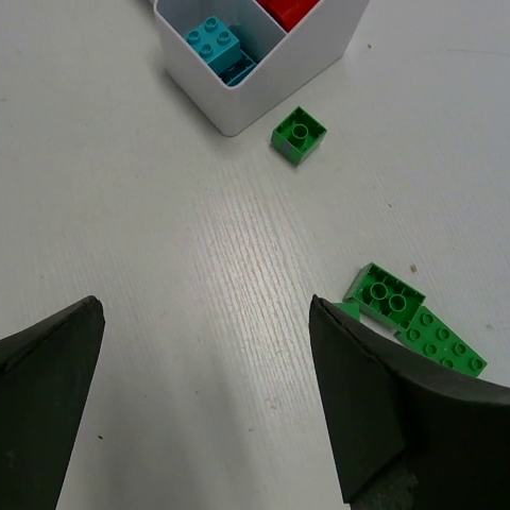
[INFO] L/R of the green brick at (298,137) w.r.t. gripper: Right.
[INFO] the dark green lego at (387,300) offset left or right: 5.0 inches right.
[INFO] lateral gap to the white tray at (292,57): 2.2 inches right.
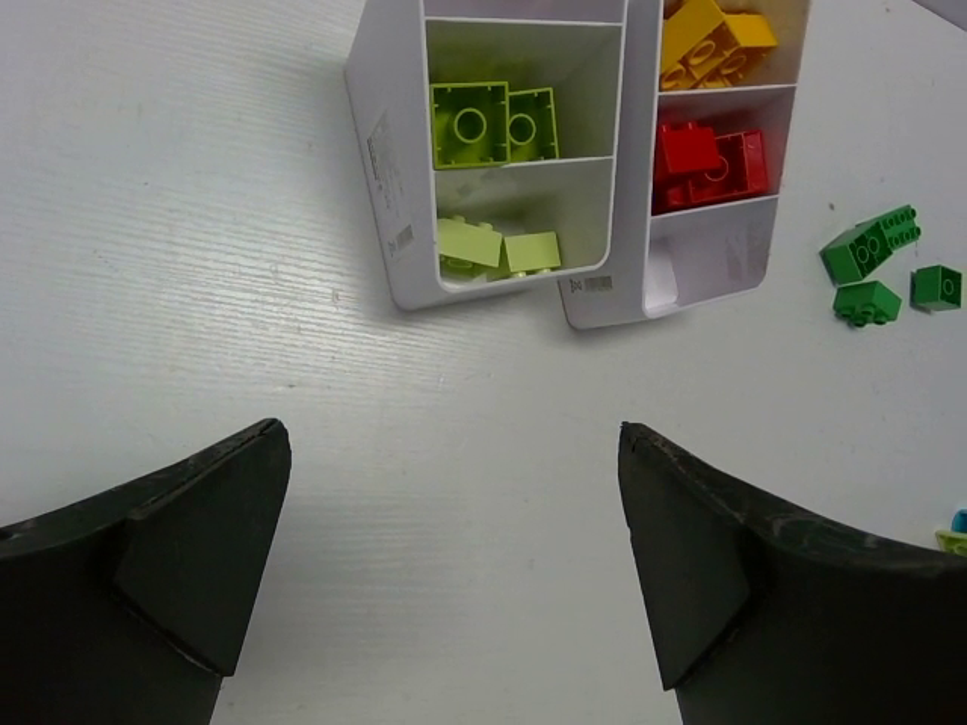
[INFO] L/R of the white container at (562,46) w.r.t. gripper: Right.
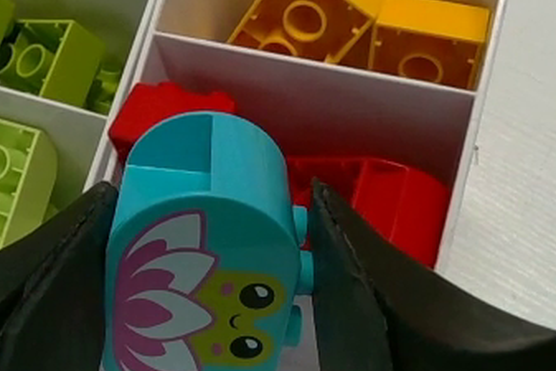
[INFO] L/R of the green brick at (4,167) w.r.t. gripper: Left.
